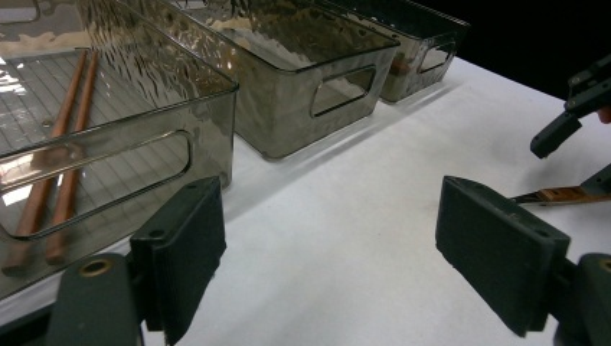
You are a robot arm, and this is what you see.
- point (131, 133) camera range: 13.9 centimeters.
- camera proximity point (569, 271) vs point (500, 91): Point (569, 271).
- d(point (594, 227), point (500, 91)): 25.9 centimeters.
